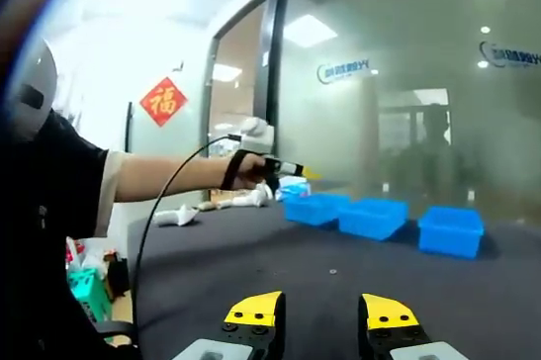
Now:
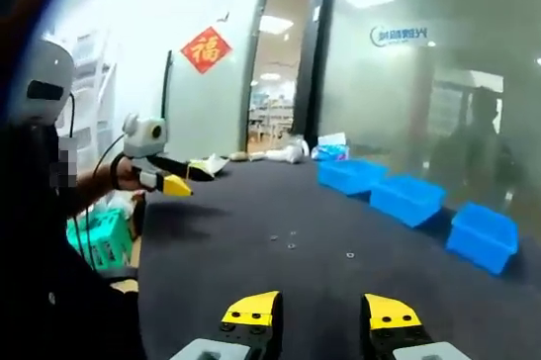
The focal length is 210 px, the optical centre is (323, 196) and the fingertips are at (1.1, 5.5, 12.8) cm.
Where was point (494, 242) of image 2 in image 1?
[462, 231]
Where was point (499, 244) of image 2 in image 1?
[468, 231]
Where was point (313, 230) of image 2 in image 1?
[292, 259]
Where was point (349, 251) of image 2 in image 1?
[332, 268]
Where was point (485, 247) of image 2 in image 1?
[454, 238]
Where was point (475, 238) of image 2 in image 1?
[443, 233]
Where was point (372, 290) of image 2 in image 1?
[368, 291]
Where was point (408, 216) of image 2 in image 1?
[377, 232]
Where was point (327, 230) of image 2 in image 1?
[306, 257]
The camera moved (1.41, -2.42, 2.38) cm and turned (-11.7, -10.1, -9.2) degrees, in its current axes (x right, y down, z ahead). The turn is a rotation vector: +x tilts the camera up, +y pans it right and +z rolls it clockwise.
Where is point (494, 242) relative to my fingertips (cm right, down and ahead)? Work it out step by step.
In image 1: (462, 231)
Lens distortion: significant, but it mostly cancels in the depth
Without the rotation = (462, 231) rotated by (11.7, 10.1, 9.2) degrees = (513, 217)
Parallax in y = 217 - 242 = -25 px
Pixels from centre = 217 - 196 = 21 px
Depth = (focal length * move down - pixels from centre * move ahead) / parallax = (210 * (-2.42) - 21 * 2.38) / (-25) = (-508.2 - 49.98) / (-25) = -558.18 / (-25) = 22.3 cm
Right of the camera ≈ 24.7 cm
Down from the camera ≈ 6.7 cm
Offset = (right, down, depth) - fingertips = (24.7, 6.7, 22.3) - (1.1, 5.5, 12.8) = (23.6, 1.2, 9.5) cm
Is that point where the fingertips would close? no
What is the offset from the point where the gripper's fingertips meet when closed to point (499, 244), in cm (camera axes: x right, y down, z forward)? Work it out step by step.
In image 1: (468, 231)
Lens distortion: significant, but it mostly cancels in the depth
Without the rotation = (468, 231) rotated by (11.7, 10.1, 9.2) degrees = (520, 219)
Parallax in y = 219 - 244 = -25 px
Pixels from centre = 219 - 196 = 23 px
Depth = (focal length * move down - pixels from centre * move ahead) / parallax = (210 * (-2.42) - 23 * 2.38) / (-25) = (-508.2 - 54.74) / (-25) = -562.94 / (-25) = 22.5 cm
Right of the camera ≈ 26.5 cm
Down from the camera ≈ 7.2 cm
Offset = (right, down, depth) - fingertips = (26.5, 7.2, 22.5) - (1.1, 5.5, 12.8) = (25.4, 1.7, 9.7) cm
Is that point where the fingertips would close? no
